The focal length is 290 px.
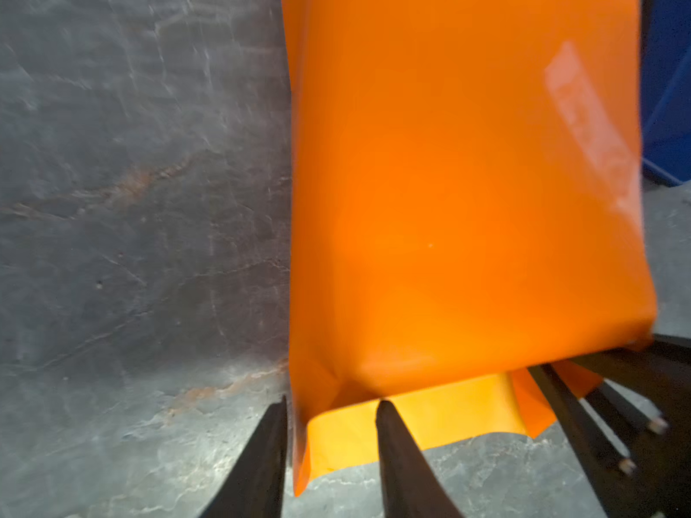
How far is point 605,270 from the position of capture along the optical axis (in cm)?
11.5

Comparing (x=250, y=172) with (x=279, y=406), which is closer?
(x=279, y=406)

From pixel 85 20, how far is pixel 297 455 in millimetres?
206

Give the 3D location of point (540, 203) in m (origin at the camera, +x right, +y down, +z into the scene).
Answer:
(0.069, -0.019, 0.108)

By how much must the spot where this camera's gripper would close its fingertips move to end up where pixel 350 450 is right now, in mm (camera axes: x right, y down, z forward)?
(9, 47, 66)

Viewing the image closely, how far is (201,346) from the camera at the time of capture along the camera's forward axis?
0.459ft

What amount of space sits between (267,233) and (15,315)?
0.370 feet

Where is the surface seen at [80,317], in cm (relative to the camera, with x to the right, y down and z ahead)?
(-12.0, 2.5, 12.4)

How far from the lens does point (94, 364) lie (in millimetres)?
125

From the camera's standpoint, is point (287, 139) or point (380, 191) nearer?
point (380, 191)

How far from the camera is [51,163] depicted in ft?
0.40

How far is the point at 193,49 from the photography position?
5.65 inches

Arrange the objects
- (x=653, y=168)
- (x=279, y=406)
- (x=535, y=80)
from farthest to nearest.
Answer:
(x=653, y=168) > (x=535, y=80) > (x=279, y=406)

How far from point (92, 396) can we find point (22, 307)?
0.05 metres

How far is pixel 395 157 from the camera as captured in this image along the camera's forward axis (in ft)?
0.31

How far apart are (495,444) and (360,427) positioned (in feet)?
0.31

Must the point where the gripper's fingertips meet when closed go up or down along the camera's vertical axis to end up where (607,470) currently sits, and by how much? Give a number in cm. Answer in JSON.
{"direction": "down", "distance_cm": 3.0}

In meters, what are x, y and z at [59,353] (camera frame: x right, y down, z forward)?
(-0.127, 0.039, 0.121)

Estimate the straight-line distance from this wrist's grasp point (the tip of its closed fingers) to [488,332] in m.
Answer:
0.06

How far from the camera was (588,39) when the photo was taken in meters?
0.12

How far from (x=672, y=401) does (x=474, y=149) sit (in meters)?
0.10

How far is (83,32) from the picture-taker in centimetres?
12.8

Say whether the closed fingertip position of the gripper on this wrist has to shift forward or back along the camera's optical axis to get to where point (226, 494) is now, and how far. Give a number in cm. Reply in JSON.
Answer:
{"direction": "back", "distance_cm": 3.9}

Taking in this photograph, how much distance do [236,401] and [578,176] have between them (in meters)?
0.17

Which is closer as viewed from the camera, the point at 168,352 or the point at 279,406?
the point at 279,406

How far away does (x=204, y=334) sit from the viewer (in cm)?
14.1

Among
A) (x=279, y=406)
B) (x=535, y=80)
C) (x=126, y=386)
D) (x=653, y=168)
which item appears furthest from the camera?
(x=653, y=168)
